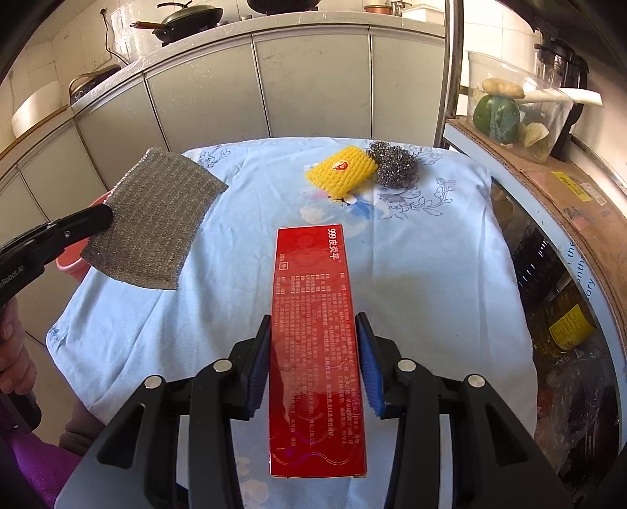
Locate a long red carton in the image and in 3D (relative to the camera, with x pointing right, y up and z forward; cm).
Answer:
[318, 345], at (0.2, -3.9, 10.3)

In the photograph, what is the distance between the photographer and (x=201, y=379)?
0.068m

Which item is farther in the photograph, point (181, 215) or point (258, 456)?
point (181, 215)

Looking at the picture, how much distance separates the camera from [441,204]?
0.836 feet

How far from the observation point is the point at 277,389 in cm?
9.2

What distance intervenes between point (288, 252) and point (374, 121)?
0.899 m

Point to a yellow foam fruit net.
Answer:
(340,172)

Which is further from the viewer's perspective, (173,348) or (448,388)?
(173,348)

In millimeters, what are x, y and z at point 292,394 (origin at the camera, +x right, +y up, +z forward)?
(-9, -58, 91)

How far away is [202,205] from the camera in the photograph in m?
0.184

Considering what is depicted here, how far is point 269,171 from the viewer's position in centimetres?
32.5

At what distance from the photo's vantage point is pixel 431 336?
0.525ft

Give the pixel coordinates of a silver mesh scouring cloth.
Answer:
(153, 219)

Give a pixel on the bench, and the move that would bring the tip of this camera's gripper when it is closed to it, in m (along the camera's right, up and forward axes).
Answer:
(431,282), offset (0.101, 0.016, 0.062)

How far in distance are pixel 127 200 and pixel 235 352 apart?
0.460ft

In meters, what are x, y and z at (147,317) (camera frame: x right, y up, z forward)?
(-0.162, -0.058, 0.189)

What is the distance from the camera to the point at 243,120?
732 mm

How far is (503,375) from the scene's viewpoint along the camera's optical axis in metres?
0.126

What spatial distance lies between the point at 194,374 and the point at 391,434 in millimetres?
149

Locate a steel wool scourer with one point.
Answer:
(392, 163)

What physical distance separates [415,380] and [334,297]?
59mm
